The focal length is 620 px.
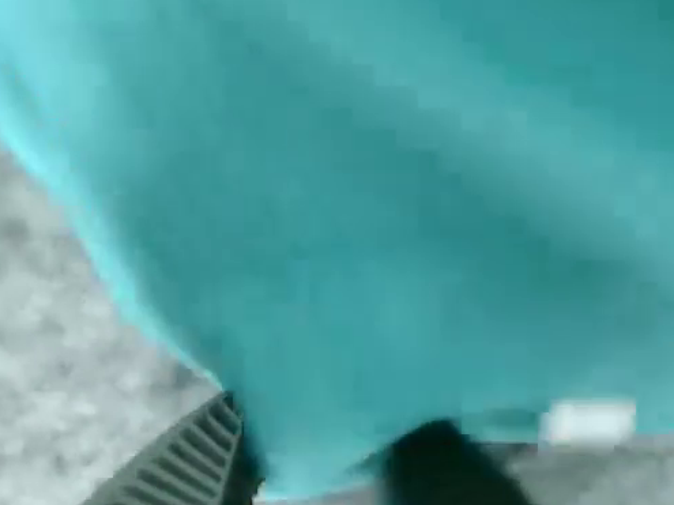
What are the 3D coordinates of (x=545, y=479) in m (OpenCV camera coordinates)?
(0.052, 0.056, 0.153)

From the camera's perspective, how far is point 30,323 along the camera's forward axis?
0.356 ft

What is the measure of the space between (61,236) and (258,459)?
0.053 meters

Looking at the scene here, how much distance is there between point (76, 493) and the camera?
137 mm

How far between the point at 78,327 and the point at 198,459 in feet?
0.111

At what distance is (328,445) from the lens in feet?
0.369

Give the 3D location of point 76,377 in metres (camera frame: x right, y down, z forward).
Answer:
(-0.050, 0.024, 0.117)

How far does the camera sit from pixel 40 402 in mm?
121

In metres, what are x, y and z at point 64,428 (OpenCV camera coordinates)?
(-0.056, 0.036, 0.126)

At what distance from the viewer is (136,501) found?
3.45 inches

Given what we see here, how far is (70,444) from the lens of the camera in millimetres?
129

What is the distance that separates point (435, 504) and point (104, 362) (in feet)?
0.214

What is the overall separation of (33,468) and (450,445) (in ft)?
0.300

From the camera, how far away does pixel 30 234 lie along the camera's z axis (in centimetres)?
9.8

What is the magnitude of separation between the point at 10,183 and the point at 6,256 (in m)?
0.013

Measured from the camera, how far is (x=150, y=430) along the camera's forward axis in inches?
4.99

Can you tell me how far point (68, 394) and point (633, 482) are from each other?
134 mm

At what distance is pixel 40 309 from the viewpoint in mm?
107
